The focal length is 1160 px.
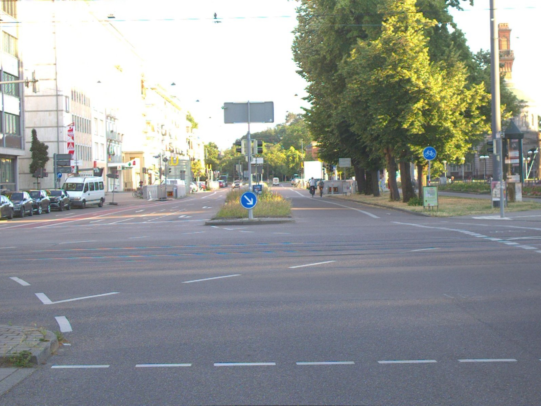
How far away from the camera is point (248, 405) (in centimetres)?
828

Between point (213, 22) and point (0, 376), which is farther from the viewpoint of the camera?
point (213, 22)

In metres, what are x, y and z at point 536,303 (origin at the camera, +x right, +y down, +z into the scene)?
(3.34, 1.26, 14.56)

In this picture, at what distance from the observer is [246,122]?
152ft

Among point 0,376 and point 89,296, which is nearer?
point 0,376

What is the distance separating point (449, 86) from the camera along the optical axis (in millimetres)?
56886

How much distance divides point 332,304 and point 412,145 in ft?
160

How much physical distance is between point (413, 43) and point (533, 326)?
154ft

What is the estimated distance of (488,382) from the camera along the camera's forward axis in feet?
30.0

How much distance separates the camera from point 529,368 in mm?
9754

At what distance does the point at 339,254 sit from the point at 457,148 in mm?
36118

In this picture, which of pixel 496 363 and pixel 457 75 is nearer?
pixel 496 363

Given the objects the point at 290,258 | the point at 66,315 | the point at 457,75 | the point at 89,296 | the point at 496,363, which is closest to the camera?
the point at 496,363

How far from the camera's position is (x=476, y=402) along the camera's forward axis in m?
8.31

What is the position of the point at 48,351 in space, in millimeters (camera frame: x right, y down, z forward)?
(-1941, 1292, 10156)

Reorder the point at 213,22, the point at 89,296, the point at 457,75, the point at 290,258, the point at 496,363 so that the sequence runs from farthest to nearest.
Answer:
the point at 457,75, the point at 213,22, the point at 290,258, the point at 89,296, the point at 496,363

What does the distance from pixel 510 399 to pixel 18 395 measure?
12.0 feet

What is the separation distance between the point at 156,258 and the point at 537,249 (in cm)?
752

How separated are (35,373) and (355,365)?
2697 millimetres

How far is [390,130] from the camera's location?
6027 cm

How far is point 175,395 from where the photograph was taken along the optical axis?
8646 mm

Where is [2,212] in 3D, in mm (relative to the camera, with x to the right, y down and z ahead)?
(-14832, 509, 64137)

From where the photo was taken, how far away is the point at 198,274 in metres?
19.0
